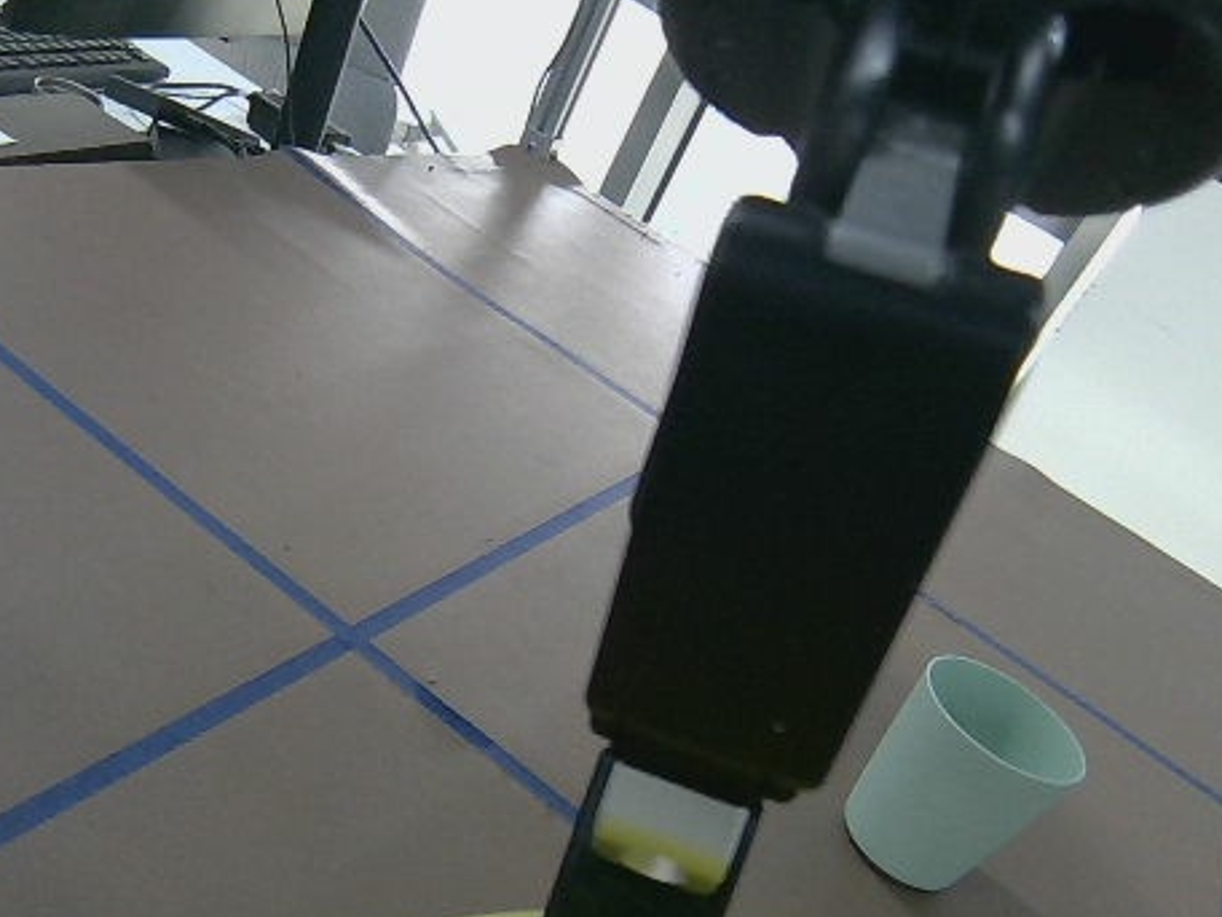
Question: The green cup @ 976,760 — real length (meters)? A rough figure will do.
Answer: 0.10 metres.

Question: Check whether the green cup @ 976,760 measures more than 0.1 metres from side to side. Reply YES or NO.
Answer: NO.

Question: Distance of the green cup @ 976,760 from the lens (meters)? A rough figure will do.
Answer: 0.50 metres.

